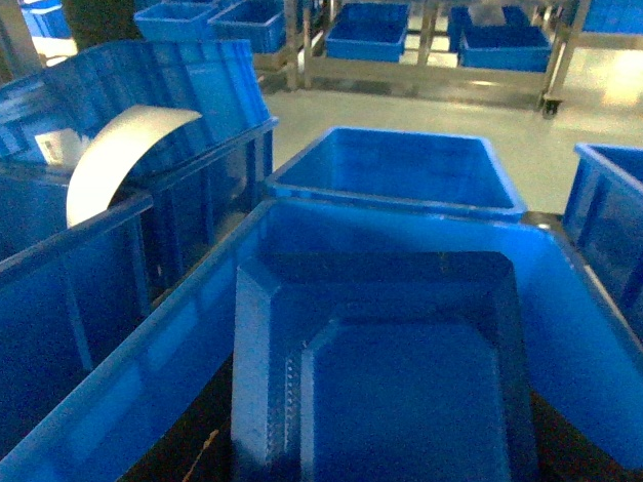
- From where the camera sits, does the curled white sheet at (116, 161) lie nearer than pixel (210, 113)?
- Yes.
